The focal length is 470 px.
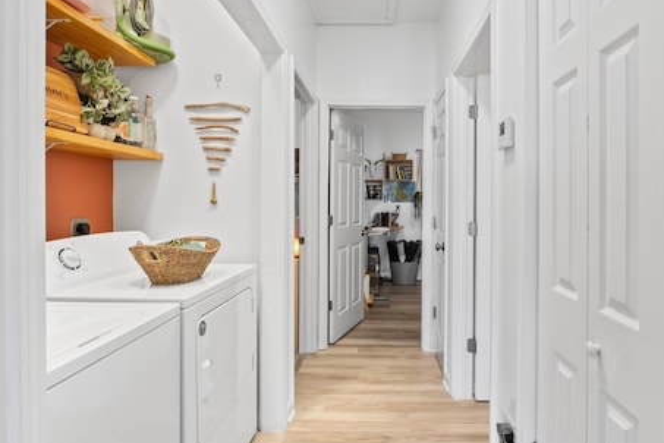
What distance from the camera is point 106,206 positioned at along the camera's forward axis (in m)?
2.61

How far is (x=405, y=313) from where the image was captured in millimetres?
4932

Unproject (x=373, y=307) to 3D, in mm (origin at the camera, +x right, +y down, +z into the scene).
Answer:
(465, 933, 5216)

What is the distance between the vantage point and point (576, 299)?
115cm

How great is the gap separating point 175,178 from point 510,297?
184cm

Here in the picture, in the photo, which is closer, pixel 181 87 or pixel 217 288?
pixel 217 288

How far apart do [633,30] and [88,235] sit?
2.18 meters

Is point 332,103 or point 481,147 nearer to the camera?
point 481,147

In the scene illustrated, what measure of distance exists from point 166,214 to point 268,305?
0.74 m

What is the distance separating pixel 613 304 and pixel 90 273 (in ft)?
6.33

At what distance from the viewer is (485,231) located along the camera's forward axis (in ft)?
8.72

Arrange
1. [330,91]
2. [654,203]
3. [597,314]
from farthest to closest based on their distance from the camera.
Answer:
[330,91] > [597,314] > [654,203]

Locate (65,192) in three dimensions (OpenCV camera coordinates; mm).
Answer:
(-1187, -133, 2270)

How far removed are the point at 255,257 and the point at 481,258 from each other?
1284 mm

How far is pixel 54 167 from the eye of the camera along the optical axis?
2.20 m

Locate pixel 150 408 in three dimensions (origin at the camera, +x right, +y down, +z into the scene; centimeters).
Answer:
(-52, 54, 146)

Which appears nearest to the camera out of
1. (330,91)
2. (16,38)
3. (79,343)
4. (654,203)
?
(16,38)

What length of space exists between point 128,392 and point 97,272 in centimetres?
93

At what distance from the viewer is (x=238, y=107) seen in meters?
2.60

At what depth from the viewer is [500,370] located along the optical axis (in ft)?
5.93

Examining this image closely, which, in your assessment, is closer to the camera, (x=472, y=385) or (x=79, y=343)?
(x=79, y=343)

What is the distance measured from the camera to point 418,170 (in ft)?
21.9

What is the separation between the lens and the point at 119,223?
8.76 ft
